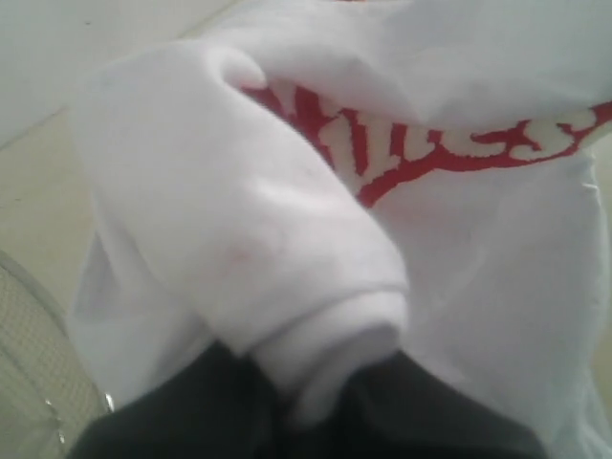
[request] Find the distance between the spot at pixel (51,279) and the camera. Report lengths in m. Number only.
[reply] 0.353
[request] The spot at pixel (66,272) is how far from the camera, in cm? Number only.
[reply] 35.6
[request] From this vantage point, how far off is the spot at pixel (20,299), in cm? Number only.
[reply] 34.7
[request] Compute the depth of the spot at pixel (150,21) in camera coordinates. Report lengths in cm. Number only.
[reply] 43.0
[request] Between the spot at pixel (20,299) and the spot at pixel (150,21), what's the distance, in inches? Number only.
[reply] 10.2
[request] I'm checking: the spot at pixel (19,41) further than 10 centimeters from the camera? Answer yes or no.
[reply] yes
